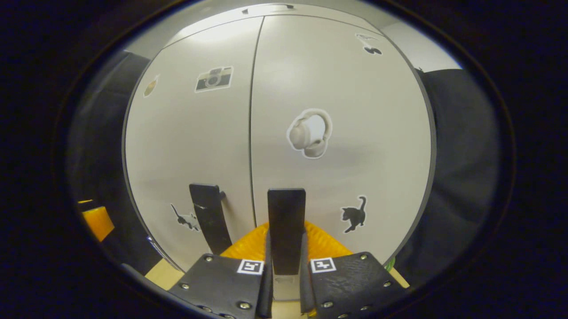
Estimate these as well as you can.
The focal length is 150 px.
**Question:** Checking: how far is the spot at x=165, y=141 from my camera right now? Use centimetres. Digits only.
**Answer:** 14

